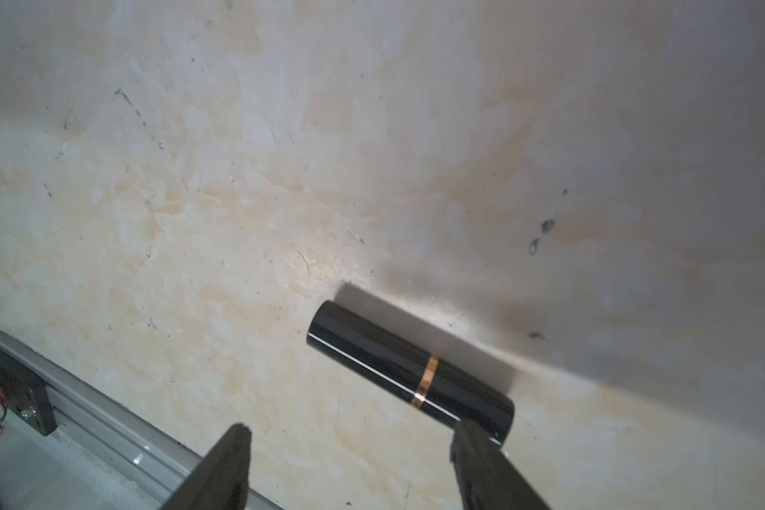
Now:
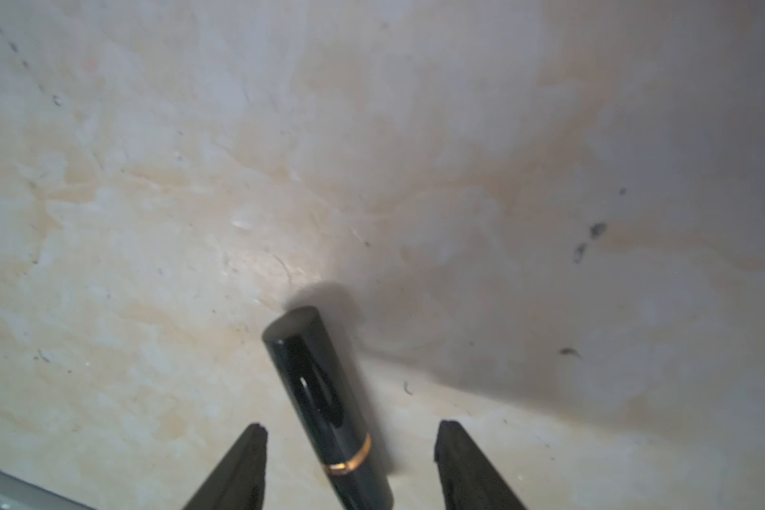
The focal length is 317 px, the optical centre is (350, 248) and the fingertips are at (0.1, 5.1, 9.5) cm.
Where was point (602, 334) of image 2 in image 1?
[565, 320]
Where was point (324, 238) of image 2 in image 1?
[330, 237]
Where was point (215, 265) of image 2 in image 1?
[258, 258]
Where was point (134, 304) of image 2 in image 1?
[207, 287]
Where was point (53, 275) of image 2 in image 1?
[159, 265]
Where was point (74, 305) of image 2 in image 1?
[171, 287]
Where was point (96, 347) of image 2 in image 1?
[184, 318]
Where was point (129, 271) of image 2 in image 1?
[204, 262]
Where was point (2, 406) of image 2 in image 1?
[129, 359]
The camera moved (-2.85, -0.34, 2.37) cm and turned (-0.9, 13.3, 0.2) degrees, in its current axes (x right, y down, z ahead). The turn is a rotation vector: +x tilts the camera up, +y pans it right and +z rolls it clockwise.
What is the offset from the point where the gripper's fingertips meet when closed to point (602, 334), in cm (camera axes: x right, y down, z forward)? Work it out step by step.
Match in image 1: (565, 320)
Lens distortion: small
With the camera's turn undone = (565, 320) rotated by (0.9, -13.3, -0.2) degrees = (470, 306)
Shift in x = 470 - 602 = -132 px
Pixels from centre = 470 - 350 = 120 px
Depth = (focal length * move right - pixels from centre * move ahead) / shift = (317 * (-2.85) - 120 * 2.37) / (-132) = (-903.45 - 284.4) / (-132) = -1187.85 / (-132) = 9.0 cm
Right of the camera = (x - centre x) * depth / focal length = (602 - 350) * 9.0 / 317 = 7.2 cm
Down from the camera = (y - centre y) * depth / focal length = (334 - 248) * 9.0 / 317 = 2.4 cm
From the fingertips = (right, down, depth) - fingertips = (7.2, 2.4, 9.0) - (0.1, 5.1, 9.5) = (7.1, -2.7, -0.5) cm
Would closing now pinch that exact spot? no
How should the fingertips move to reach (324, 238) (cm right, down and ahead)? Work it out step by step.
Match in image 1: (330, 237)
Lens distortion: small
With the camera's turn undone = (330, 237) rotated by (0.9, -13.3, -0.2) degrees = (254, 232)
Shift in x = 254 - 324 = -70 px
Pixels from centre = 254 - 350 = -96 px
Depth = (focal length * move right - pixels from centre * move ahead) / shift = (317 * (-2.85) - (-96) * 2.37) / (-70) = (-903.45 - (-227.52)) / (-70) = -675.93 / (-70) = 9.7 cm
Right of the camera = (x - centre x) * depth / focal length = (324 - 350) * 9.7 / 317 = -0.8 cm
Down from the camera = (y - centre y) * depth / focal length = (238 - 248) * 9.7 / 317 = -0.3 cm
From the fingertips = (right, down, depth) - fingertips = (-0.8, -0.3, 9.7) - (0.1, 5.1, 9.5) = (-0.9, -5.4, 0.2) cm
Would closing now pinch that exact spot? no
